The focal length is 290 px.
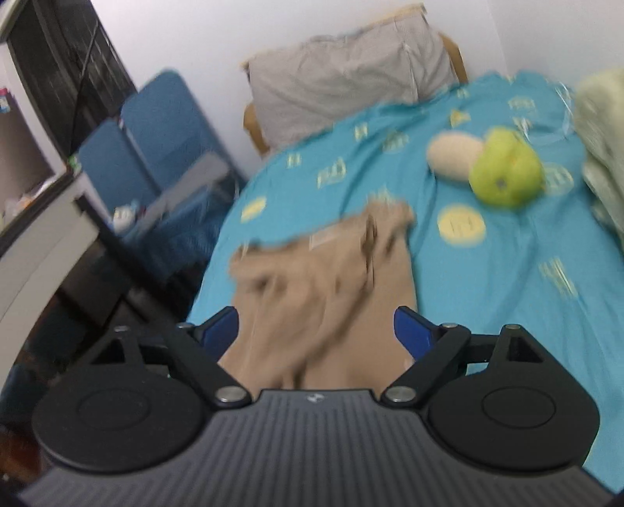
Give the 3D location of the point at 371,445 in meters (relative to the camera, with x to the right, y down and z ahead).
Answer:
(0.010, 0.036, 0.042)

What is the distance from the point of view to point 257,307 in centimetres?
37.7

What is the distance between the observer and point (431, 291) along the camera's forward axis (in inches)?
12.00

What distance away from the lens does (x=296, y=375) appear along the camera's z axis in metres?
0.271

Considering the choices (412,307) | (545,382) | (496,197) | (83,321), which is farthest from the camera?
(83,321)

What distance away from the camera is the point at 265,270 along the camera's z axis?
415 millimetres

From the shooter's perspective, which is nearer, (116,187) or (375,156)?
(375,156)

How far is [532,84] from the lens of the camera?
0.635 m

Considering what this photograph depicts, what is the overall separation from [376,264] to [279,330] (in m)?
0.133

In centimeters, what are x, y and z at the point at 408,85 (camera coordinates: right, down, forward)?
(29.3, -50.8, 79.5)

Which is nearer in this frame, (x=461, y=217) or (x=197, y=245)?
(x=461, y=217)

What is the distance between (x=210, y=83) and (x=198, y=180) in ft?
1.461

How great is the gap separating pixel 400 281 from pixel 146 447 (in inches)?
11.50

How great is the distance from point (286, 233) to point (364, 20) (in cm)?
92.4

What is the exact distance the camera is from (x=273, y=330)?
316 millimetres

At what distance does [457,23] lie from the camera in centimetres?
80.5

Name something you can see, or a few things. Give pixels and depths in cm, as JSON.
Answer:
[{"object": "trousers", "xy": [324, 281], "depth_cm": 35.2}]

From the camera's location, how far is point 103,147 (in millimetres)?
1167
